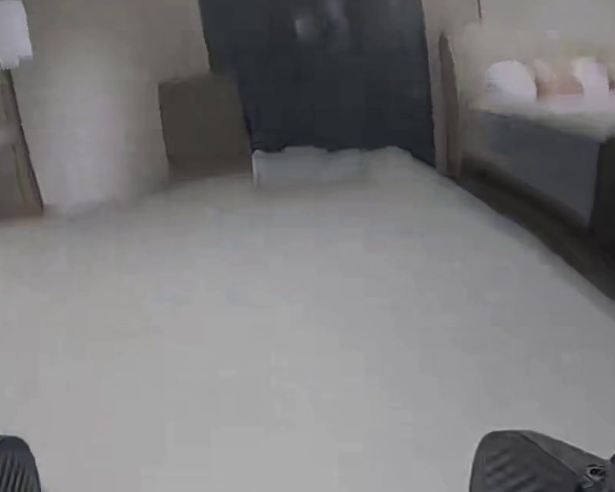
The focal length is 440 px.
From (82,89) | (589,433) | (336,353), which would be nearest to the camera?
(589,433)

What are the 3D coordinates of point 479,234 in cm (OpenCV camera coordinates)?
(34.1, -2.2, 83.4)

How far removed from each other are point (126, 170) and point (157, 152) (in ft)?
0.799

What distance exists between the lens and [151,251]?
0.941m

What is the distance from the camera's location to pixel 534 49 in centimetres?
265.4

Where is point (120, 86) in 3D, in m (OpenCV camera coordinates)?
(-1.181, -1.021, 2.509)

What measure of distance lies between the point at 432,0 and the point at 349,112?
100.0 centimetres

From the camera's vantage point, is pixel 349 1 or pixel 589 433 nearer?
pixel 589 433

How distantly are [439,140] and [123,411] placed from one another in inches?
112.80

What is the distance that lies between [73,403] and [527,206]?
2.166m

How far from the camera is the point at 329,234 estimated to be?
91.3 cm

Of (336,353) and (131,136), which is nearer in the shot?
(336,353)

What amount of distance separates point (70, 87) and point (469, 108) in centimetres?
252.2

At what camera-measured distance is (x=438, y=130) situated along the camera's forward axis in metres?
2.893

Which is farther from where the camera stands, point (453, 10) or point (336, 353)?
point (453, 10)

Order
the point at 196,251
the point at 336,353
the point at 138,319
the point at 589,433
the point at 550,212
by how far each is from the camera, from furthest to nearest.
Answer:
1. the point at 550,212
2. the point at 196,251
3. the point at 138,319
4. the point at 336,353
5. the point at 589,433

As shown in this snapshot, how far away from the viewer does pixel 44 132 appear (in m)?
2.476

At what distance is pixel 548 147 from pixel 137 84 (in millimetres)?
2375

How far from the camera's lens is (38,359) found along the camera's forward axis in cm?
56.2

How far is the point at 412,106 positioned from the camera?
2932mm

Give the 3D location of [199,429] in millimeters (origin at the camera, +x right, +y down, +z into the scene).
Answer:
(-111, 196, 432)

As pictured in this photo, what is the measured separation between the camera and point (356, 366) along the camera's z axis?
51.2 cm

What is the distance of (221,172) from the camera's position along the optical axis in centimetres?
193.6
